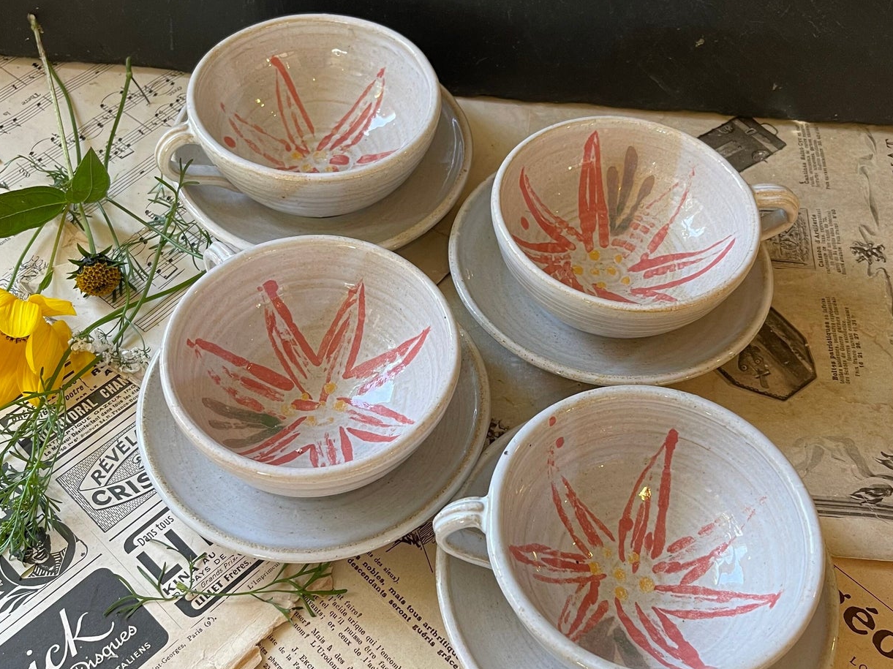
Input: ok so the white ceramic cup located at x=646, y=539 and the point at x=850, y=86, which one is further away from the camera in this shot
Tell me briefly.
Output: The point at x=850, y=86, I'd say.
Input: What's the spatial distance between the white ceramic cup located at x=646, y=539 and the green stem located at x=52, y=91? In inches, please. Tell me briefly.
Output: About 14.7in apart.
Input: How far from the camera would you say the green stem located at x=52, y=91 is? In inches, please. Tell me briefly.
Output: Roughly 27.6in from the viewpoint.
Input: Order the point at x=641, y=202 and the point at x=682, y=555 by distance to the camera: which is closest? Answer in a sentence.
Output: That's the point at x=682, y=555.
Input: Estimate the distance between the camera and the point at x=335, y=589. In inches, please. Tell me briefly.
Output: Depth: 21.5in.
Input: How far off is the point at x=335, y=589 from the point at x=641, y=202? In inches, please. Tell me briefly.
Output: approx 8.6in
